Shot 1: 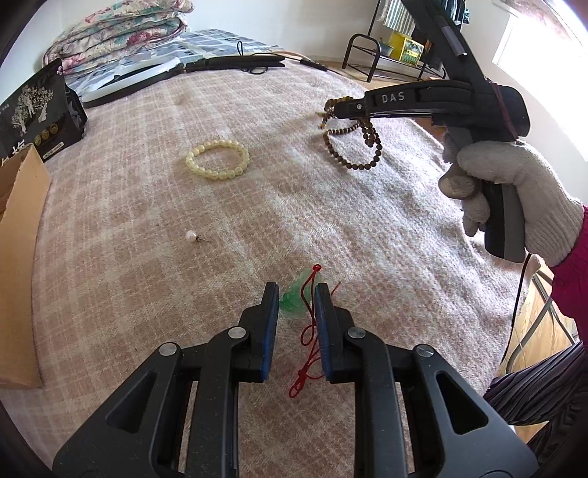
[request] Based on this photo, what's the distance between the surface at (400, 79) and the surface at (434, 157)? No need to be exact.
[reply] about 88 in
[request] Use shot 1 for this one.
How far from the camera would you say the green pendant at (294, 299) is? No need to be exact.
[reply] about 6 in
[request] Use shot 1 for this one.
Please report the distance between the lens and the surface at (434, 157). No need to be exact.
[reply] about 11 in
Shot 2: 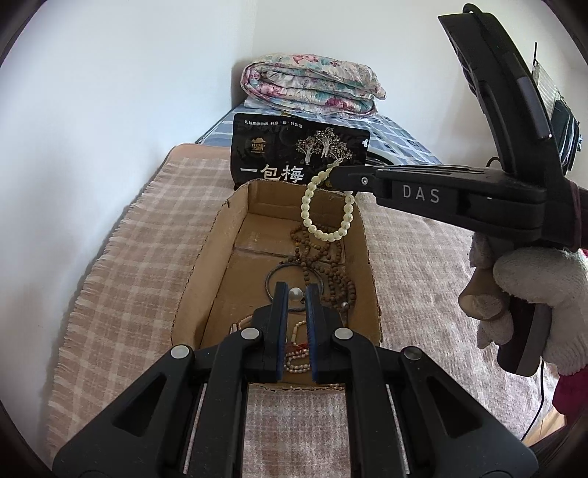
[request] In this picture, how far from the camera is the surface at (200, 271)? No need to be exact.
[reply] about 8 in
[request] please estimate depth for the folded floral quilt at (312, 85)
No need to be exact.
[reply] about 37 in
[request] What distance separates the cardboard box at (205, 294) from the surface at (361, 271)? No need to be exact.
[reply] about 7 in
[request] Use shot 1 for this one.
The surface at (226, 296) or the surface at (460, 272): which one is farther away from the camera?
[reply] the surface at (460, 272)
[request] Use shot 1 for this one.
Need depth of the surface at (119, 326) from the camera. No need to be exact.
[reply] about 4 in
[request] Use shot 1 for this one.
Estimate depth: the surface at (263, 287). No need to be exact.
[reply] about 6 in
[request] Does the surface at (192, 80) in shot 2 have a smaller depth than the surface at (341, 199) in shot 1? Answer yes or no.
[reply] no
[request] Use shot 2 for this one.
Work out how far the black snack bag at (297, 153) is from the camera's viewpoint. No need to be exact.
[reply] about 14 in
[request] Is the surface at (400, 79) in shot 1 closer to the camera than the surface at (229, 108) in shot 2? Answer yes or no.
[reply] no
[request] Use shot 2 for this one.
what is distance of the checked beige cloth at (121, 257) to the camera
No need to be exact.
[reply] about 10 in
